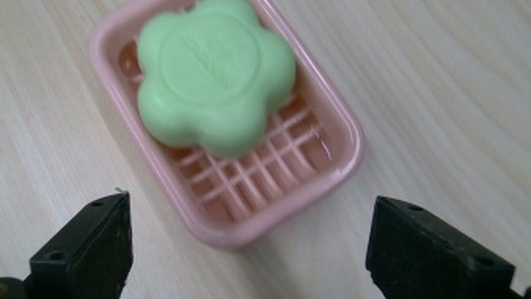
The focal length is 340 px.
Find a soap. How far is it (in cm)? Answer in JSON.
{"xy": [214, 71], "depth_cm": 12.7}
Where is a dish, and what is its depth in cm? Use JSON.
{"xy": [346, 148], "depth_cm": 14.2}
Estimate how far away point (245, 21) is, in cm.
12.9
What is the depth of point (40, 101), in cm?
18.8
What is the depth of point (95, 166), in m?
0.180
